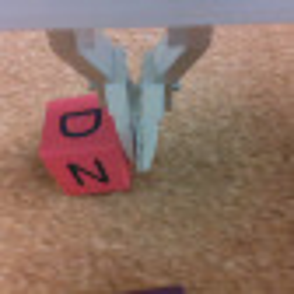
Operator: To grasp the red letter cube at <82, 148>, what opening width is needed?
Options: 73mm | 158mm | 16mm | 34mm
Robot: 34mm
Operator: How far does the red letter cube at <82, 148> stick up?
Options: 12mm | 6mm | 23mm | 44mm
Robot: 44mm
